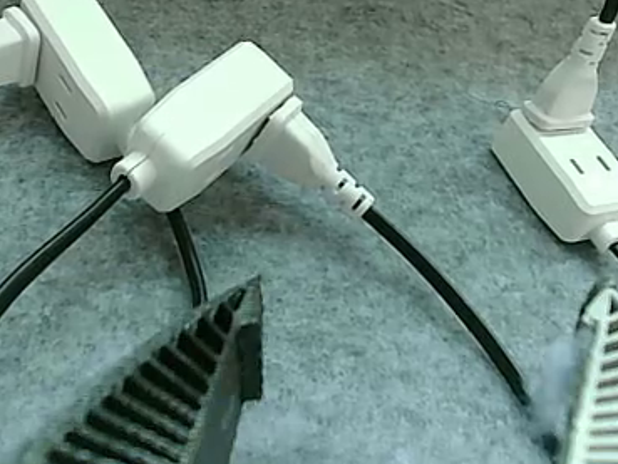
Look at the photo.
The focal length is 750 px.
Q1. From the camera, how far is point column 205, row 206?
(a) 8.5 cm
(b) 22.4 cm
(c) 13.8 cm
A1. b

Q2. How distant is point column 494, row 431 from point column 205, row 206?
(a) 10.2 cm
(b) 5.4 cm
(c) 19.0 cm
A2. a

Q3. distance camera point column 494, row 431
(a) 41.6 cm
(b) 9.6 cm
(c) 20.0 cm
(d) 86.5 cm
A3. c

Q4. Quick one: depth of point column 158, row 159?
(a) 9.2 cm
(b) 18.7 cm
A4. b

Q5. how far away is point column 275, row 454 from the camera in this shot
(a) 18.0 cm
(b) 33.0 cm
A5. a

